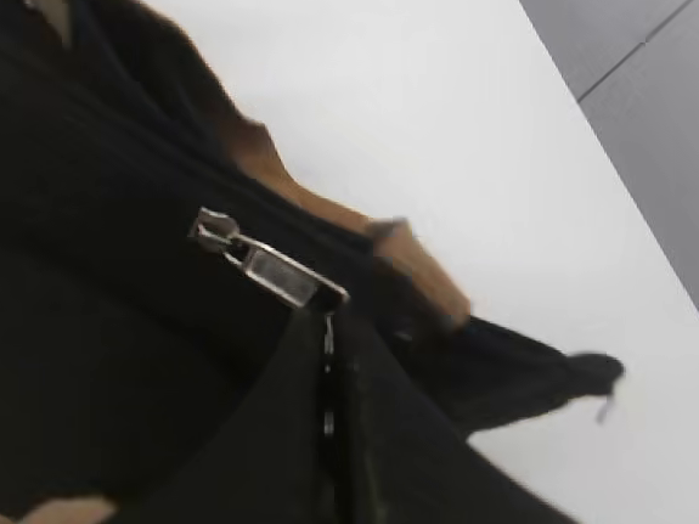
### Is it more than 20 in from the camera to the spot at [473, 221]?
No.

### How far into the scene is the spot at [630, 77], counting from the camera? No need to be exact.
19 in.

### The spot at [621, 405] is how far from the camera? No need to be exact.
13 in.

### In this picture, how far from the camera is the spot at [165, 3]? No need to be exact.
14 in.

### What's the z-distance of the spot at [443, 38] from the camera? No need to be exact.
16 in.

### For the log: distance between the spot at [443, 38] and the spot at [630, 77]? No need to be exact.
7 in.

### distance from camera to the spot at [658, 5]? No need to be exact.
18 in.

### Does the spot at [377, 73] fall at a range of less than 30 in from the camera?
Yes.

